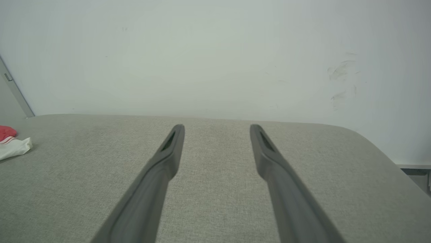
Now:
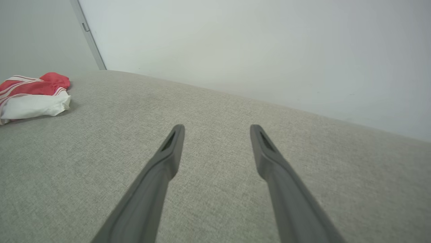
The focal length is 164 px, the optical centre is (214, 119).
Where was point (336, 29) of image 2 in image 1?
[214, 67]
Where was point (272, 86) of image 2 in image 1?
[189, 106]
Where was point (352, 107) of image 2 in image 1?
[238, 110]
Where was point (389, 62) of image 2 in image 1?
[246, 82]
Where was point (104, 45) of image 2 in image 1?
[31, 92]
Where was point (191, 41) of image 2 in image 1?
[121, 82]
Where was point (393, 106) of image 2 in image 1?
[257, 105]
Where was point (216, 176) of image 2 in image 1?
[149, 157]
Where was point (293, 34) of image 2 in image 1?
[192, 72]
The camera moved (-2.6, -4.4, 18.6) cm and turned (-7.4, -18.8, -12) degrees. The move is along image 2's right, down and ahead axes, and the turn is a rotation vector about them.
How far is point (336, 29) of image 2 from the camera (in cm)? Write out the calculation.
Same point in image 1: (214, 67)
Lens distortion: too large to triangulate
Depth ≈ 32.7 cm
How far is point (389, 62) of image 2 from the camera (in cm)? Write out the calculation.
Same point in image 1: (246, 82)
Lens distortion: too large to triangulate
Depth ≈ 31.1 cm
